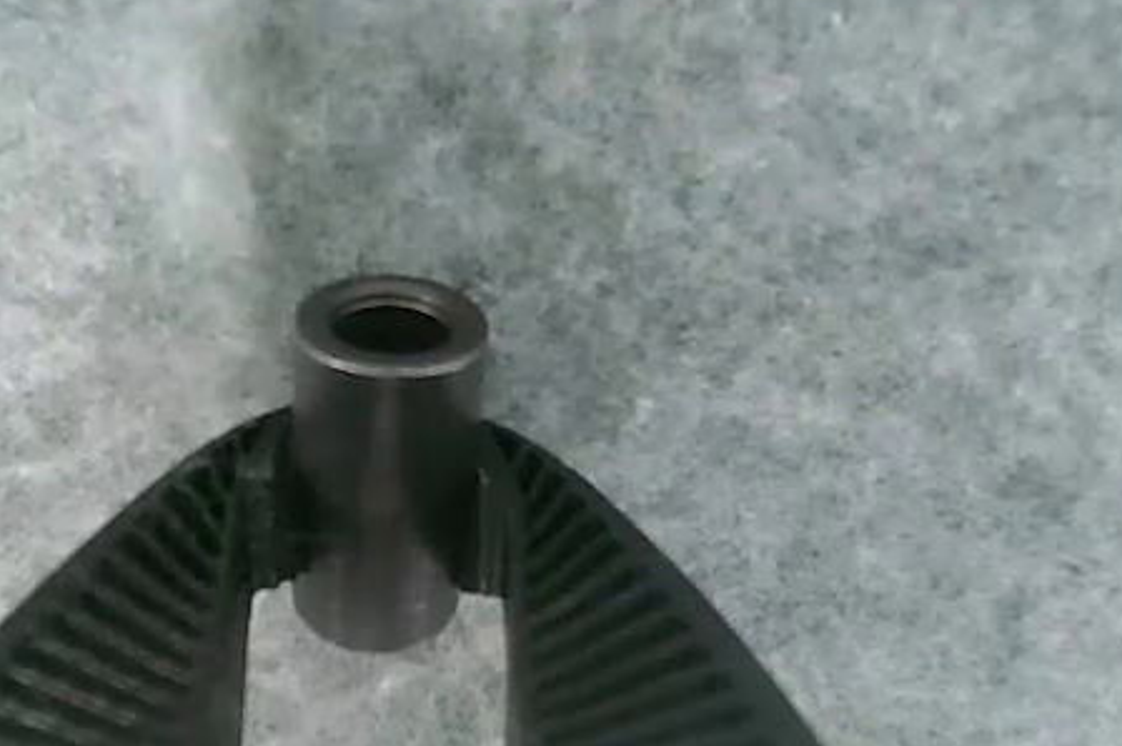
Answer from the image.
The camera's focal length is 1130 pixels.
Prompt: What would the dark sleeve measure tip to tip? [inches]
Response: 1.6

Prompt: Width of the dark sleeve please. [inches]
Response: 0.7

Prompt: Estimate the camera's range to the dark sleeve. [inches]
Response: 4.2

